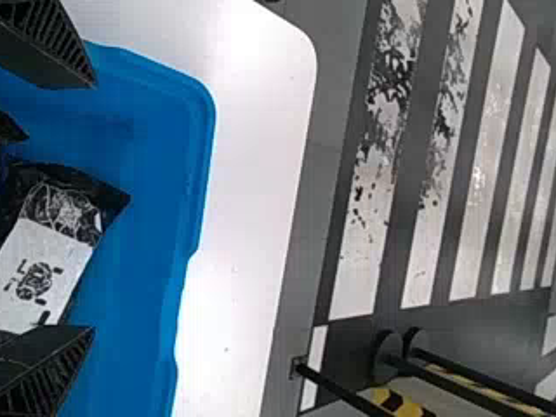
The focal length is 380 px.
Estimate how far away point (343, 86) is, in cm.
166.3
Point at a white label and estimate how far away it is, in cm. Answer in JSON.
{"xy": [16, 301], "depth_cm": 22.3}
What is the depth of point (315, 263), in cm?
169.5
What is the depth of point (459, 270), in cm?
282.8
